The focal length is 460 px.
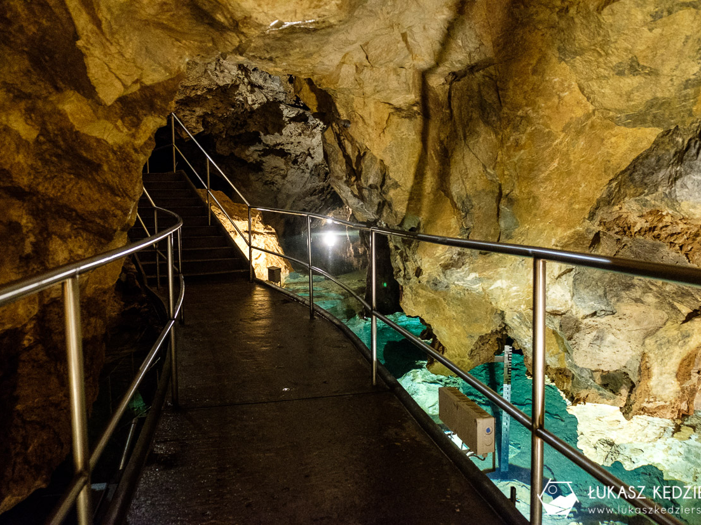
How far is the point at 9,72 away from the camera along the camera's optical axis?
11.0 ft

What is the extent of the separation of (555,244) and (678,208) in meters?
1.39

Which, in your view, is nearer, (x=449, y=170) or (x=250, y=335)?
(x=250, y=335)

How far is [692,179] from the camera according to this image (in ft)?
16.7

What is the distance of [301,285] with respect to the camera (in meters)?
13.2

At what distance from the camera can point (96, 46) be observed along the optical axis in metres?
3.63

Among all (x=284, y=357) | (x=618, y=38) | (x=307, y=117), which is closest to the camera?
(x=284, y=357)

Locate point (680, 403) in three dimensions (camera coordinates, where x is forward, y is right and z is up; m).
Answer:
(6.65, 4.79, -2.05)

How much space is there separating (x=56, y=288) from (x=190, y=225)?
3818mm

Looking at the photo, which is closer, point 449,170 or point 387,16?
point 387,16

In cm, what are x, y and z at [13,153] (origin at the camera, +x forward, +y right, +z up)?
(346, -249, 81)

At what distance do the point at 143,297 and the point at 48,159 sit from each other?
123 inches

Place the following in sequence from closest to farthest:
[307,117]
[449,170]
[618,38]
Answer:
[618,38], [449,170], [307,117]

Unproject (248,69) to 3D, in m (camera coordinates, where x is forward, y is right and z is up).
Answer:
(9.82, -2.16, 4.09)

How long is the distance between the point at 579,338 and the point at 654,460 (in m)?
2.28

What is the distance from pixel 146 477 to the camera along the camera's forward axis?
1.85 meters

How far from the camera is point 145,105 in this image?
4315 millimetres

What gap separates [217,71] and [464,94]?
5904 millimetres

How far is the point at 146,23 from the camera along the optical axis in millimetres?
3894

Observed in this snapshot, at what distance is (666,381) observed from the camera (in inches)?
260

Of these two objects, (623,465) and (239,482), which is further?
(623,465)

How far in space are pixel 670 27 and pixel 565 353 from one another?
16.9ft

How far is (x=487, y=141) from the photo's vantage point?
5.82m
